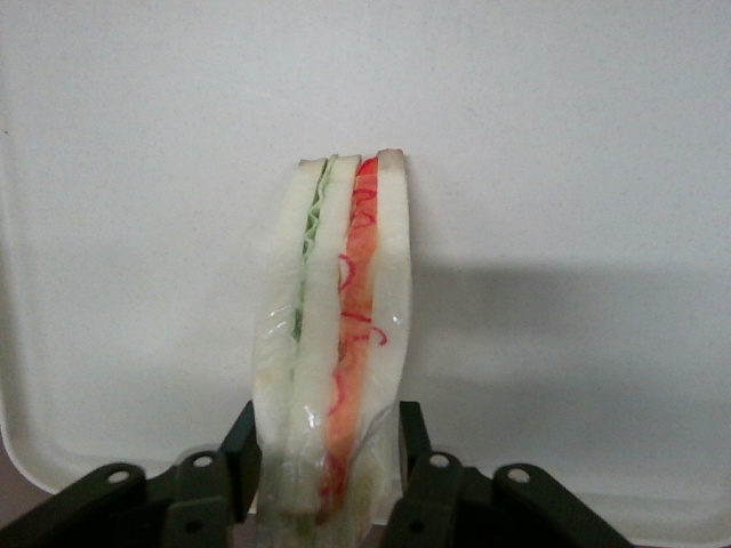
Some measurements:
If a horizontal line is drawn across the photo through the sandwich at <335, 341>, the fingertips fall below it.
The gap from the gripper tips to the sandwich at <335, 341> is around 3.8 centimeters.
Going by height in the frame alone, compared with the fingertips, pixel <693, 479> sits lower.
